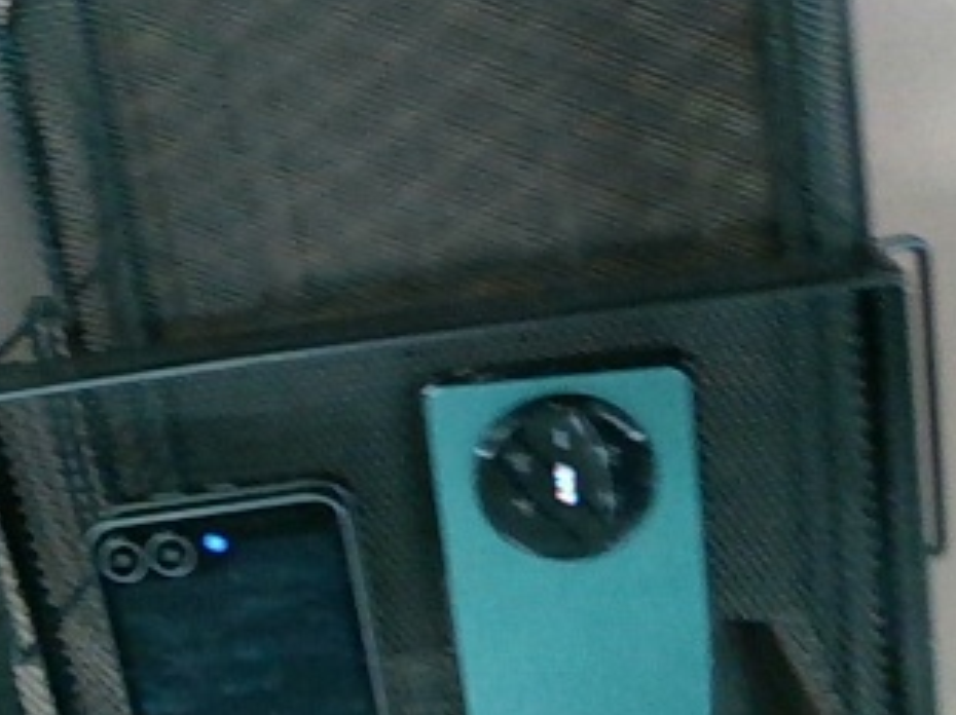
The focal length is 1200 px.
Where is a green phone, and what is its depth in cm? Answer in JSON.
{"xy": [575, 621], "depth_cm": 32.1}
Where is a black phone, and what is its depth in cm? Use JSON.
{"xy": [235, 627], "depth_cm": 32.5}
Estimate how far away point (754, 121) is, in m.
0.421
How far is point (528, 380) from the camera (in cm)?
30.6
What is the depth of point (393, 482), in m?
0.327
